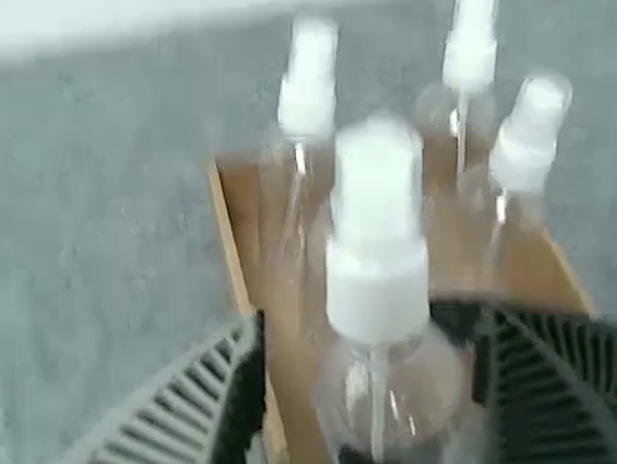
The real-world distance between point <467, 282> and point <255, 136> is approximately 17.5 cm.
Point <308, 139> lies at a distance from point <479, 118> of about 9.2 cm.
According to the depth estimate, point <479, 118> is 32.3 cm from the camera.
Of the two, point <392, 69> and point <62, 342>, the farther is point <392, 69>.
